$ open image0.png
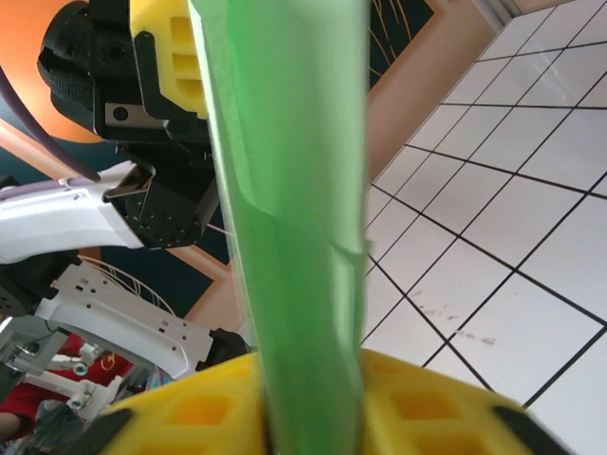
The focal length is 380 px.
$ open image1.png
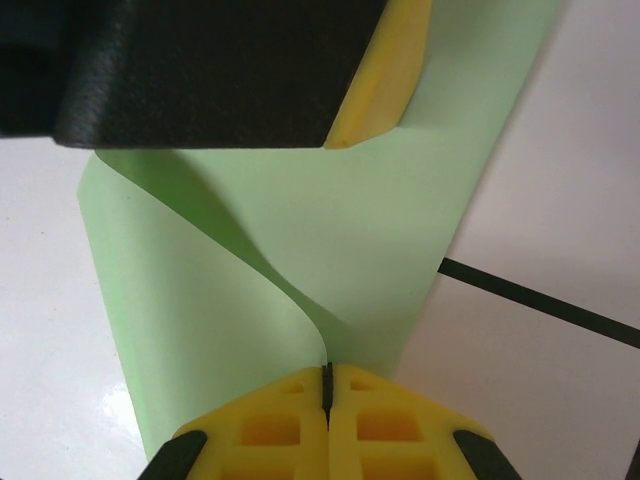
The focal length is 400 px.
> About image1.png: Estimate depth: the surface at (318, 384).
It's about 8.0 centimetres away.
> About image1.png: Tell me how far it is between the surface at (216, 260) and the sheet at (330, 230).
Somewhere around 3.1 centimetres.
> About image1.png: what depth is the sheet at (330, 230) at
About 10.0 centimetres from the camera.
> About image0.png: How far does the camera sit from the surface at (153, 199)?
Estimated at 26.0 centimetres.
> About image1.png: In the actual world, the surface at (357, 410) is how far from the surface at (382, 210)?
About 4.8 centimetres, straight-line.
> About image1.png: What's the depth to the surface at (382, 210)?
I'd estimate 9.9 centimetres.
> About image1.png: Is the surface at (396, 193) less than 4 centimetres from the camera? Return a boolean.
False
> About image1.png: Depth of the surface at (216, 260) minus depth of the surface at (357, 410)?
It's 3.2 centimetres farther away.
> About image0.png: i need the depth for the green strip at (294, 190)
Estimated at 6.5 centimetres.
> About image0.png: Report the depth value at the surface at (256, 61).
Close to 6.0 centimetres.
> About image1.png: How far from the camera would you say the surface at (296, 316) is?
Its depth is about 9.8 centimetres.
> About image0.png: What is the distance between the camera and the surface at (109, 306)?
Roughly 42.2 centimetres from the viewpoint.
